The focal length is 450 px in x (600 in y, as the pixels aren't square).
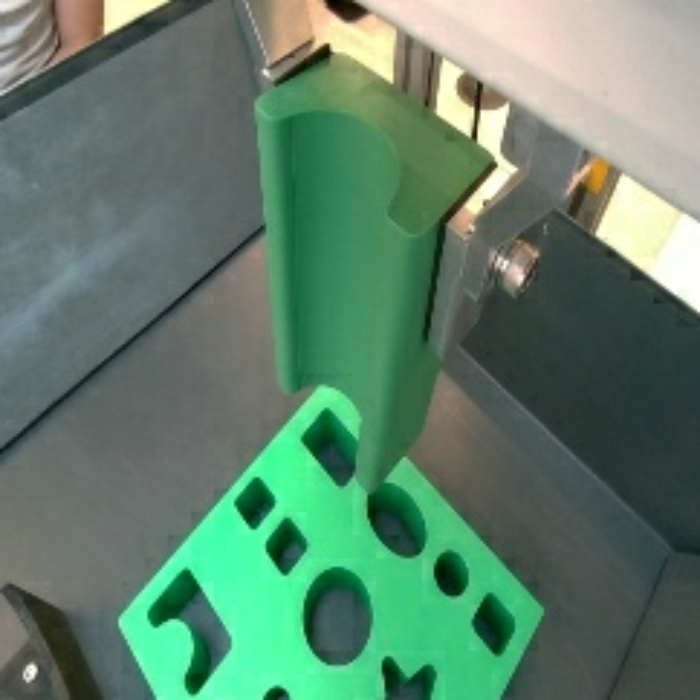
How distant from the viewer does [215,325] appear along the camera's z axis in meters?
0.52

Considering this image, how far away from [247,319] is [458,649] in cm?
33.5

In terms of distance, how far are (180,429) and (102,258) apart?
0.17 meters

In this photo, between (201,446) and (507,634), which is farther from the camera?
(201,446)

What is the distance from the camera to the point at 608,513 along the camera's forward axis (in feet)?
1.38

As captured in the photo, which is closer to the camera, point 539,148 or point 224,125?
point 539,148

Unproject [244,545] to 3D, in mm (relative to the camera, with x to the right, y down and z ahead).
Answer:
(-85, 118, 361)

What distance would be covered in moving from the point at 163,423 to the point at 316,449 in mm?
163

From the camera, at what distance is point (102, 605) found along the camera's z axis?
38.6 cm

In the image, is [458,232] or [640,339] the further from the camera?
[640,339]

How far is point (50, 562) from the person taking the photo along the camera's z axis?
401 mm

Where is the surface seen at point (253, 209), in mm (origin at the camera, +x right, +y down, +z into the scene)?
(-125, -136, 581)

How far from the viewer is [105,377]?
0.49 metres

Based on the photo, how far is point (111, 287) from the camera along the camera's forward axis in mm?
494

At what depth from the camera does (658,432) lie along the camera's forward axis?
1.211 ft

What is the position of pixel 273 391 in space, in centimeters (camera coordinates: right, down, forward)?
(-8.1, 3.3, 47.8)

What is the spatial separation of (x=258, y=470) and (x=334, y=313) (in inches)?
10.05

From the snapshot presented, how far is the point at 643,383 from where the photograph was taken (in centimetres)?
36.1

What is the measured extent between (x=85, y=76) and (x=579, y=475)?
0.57 meters

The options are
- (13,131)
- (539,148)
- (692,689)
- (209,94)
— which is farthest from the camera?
(209,94)

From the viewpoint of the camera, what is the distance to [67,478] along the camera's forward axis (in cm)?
43.6

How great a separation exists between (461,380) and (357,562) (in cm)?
20.2

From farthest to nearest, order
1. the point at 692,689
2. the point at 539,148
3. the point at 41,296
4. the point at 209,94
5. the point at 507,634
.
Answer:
the point at 209,94
the point at 41,296
the point at 507,634
the point at 692,689
the point at 539,148
